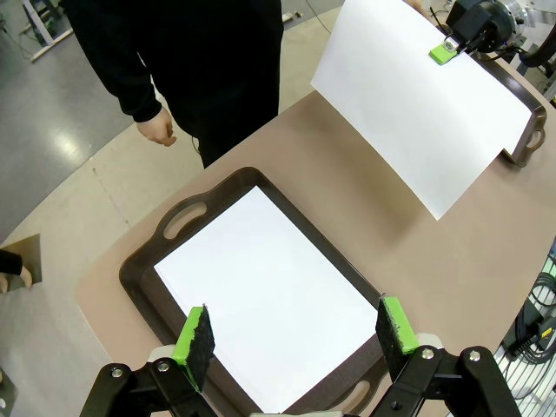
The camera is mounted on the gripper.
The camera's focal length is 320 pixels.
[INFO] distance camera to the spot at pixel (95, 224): 147.1 cm.
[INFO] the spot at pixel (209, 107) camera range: 69.3 cm.
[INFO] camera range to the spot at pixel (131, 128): 168.4 cm.
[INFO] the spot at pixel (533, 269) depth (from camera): 46.6 cm.
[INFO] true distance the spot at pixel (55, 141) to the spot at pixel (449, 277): 221.2 cm.
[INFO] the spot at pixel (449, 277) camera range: 47.0 cm.
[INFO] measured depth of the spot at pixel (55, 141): 168.9 cm.
